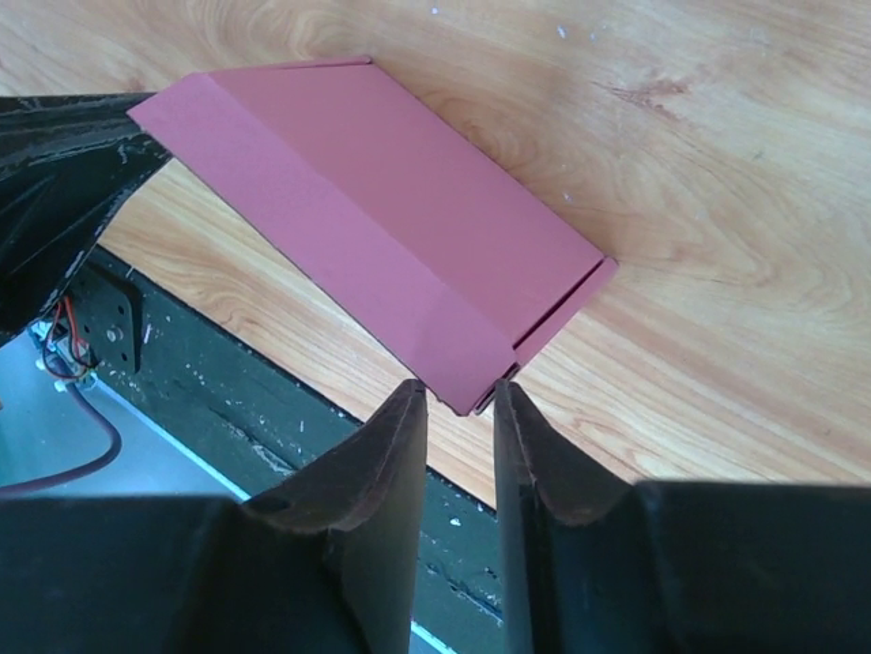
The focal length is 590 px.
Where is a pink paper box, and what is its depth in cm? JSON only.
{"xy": [445, 258], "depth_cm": 16.2}
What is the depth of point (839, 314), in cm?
18.2
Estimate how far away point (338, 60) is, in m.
0.226
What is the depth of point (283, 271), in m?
0.301
